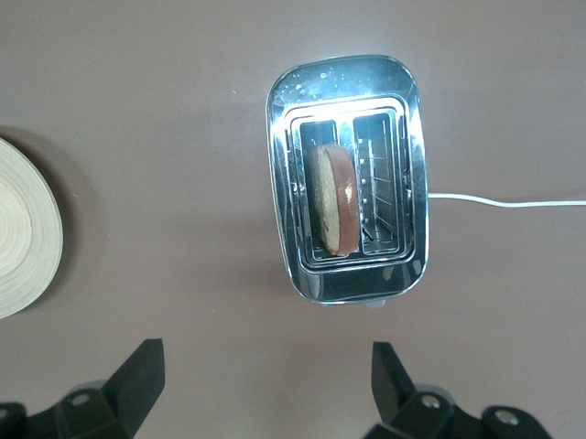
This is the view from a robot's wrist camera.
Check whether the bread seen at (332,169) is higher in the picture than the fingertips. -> Yes.
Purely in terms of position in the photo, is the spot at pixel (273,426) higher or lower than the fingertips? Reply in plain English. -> The spot at pixel (273,426) is lower in the photo.
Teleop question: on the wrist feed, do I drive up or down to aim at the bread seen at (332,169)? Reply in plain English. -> Up.
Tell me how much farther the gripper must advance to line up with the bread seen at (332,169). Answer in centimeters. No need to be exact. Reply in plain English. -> Something like 15 cm.
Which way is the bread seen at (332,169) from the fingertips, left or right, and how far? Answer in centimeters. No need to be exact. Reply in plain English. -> Looks like 4 cm to the right.
